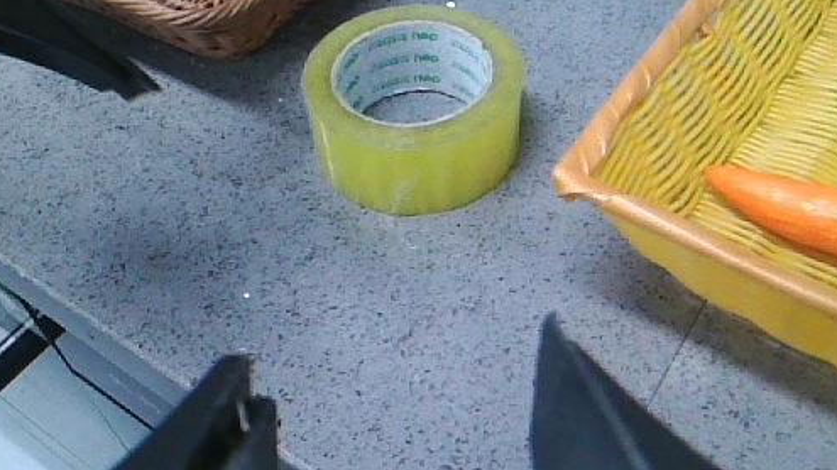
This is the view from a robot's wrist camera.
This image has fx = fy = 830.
**What is the depth gap between the gripper fingertips and the yellow basket located at (768, 75), along the approach direction only?**
~331 millimetres.

**Is the yellow basket located at (768, 75) left or right of the robot hand?**
Right.

**sideways move needed to align with the tape located at (404, 168)?**
6 millimetres right.

**How far does the TCP still need to travel forward to reach the level of the tape located at (404, 168)?**
~273 millimetres.

